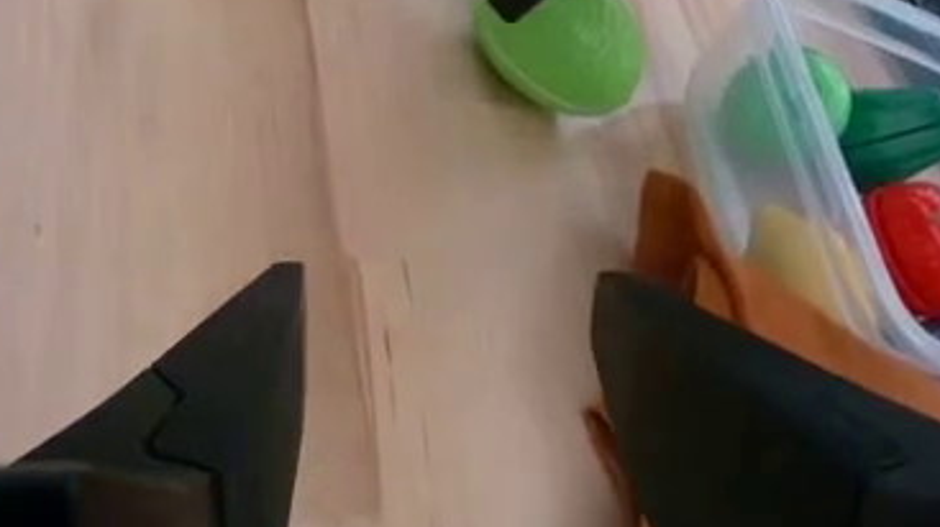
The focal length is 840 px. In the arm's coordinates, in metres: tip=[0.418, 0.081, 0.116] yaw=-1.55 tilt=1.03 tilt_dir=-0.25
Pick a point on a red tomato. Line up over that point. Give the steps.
Red tomato: pixel (925, 244)
Where the gripper would land: (209, 503)
Error right in the image ≈ 0.260 m
Error up in the image ≈ 0.111 m
Image right, in the arm's axes = (cos(yaw), sin(yaw)) = (cos(-1.55), sin(-1.55)) = (0.021, -1.000)
Image up, in the arm's axes = (-sin(yaw), cos(yaw)) = (1.000, 0.021)
Move = error right · image right + error up · image up = 0.260 · (0.021, -1.000) + 0.111 · (1.000, 0.021) = (0.116, -0.258) m
New position = tip + move = (0.418, 0.081) + (0.116, -0.258) = (0.534, -0.177) m
Distance to move = √(0.116² + (-0.258)²) = 0.283 m
Lined up before the move (within 0.02 m)? 0.283 ≥ 0.02, so no
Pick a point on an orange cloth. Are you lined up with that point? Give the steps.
Orange cloth: pixel (682, 257)
Where the gripper would land: (209, 503)
Error right in the image ≈ 0.147 m
Error up in the image ≈ 0.087 m
Image right, in the arm's axes = (cos(yaw), sin(yaw)) = (cos(-1.55), sin(-1.55)) = (0.021, -1.000)
Image up, in the arm's axes = (-sin(yaw), cos(yaw)) = (1.000, 0.021)
Move = error right · image right + error up · image up = 0.147 · (0.021, -1.000) + 0.087 · (1.000, 0.021) = (0.090, -0.145) m
New position = tip + move = (0.418, 0.081) + (0.090, -0.145) = (0.508, -0.064) m
Distance to move = √(0.090² + (-0.145)²) = 0.171 m
Lined up (within 0.02 m)? 0.171 ≥ 0.02, so no
